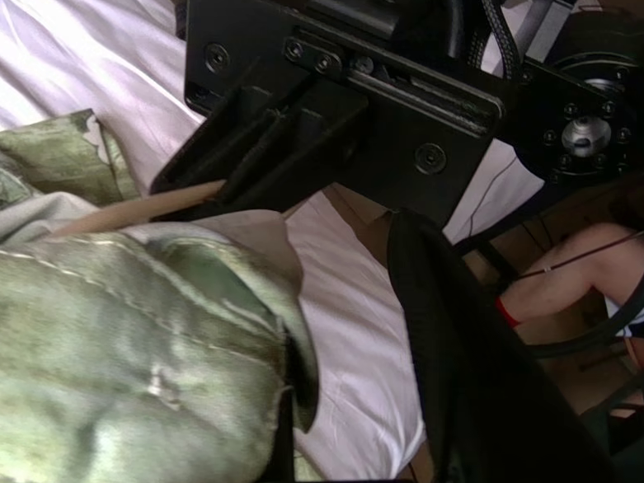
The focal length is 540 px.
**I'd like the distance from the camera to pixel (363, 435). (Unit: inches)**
19 in.

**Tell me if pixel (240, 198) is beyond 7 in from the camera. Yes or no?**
No.

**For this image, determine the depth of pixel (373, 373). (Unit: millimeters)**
530 mm.

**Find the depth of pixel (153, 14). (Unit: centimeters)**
59 cm.

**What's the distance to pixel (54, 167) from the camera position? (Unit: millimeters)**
416 mm.

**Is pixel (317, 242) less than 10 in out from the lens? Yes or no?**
No.

